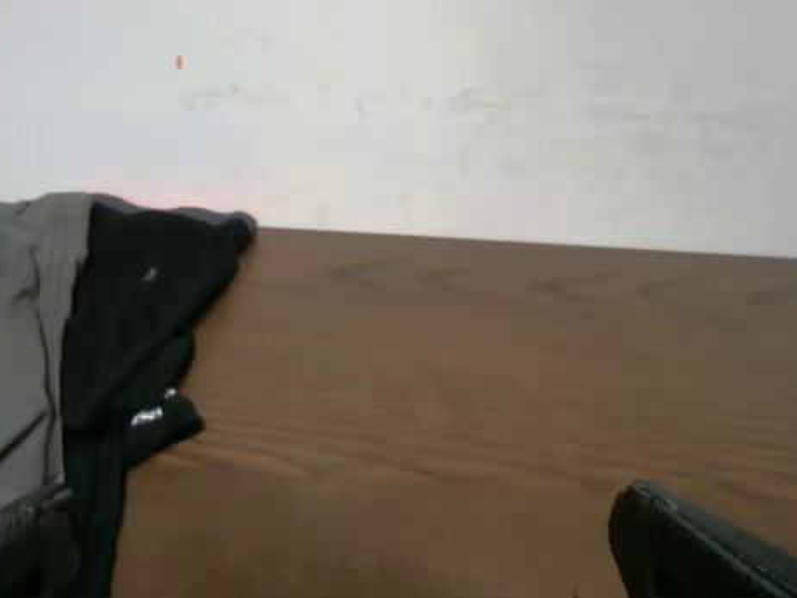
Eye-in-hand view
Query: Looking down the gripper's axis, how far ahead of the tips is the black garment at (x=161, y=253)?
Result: 0.40 meters
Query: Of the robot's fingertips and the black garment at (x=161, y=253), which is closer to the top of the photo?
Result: the black garment at (x=161, y=253)
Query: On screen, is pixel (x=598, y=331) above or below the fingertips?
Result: above
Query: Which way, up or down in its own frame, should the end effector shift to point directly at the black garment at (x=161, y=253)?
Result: down
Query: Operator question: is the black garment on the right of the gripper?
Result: no
